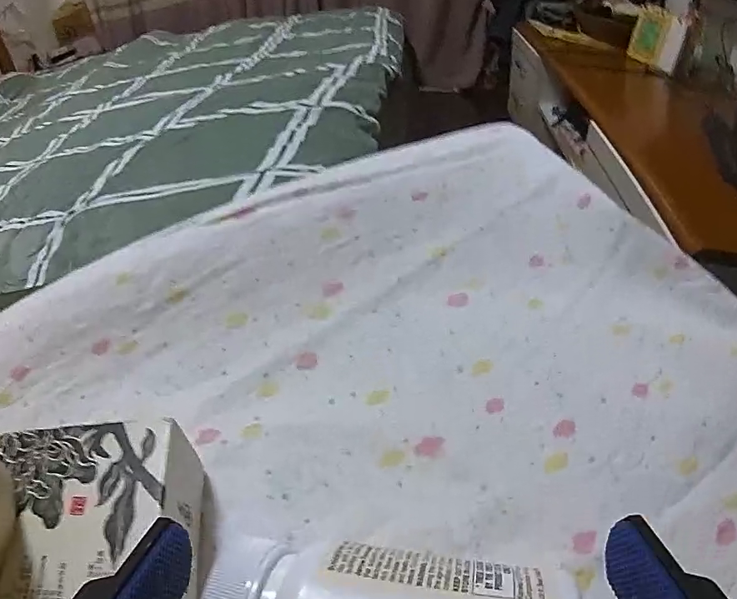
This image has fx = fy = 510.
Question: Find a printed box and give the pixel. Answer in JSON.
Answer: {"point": [106, 495]}

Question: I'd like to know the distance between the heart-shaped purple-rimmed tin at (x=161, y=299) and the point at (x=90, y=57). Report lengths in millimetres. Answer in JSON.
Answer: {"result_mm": null}

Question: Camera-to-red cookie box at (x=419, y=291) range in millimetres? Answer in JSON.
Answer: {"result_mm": null}

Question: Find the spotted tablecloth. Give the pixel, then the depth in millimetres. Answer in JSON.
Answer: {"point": [481, 353], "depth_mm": 199}

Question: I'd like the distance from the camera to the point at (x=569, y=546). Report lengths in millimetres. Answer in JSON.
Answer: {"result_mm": 136}

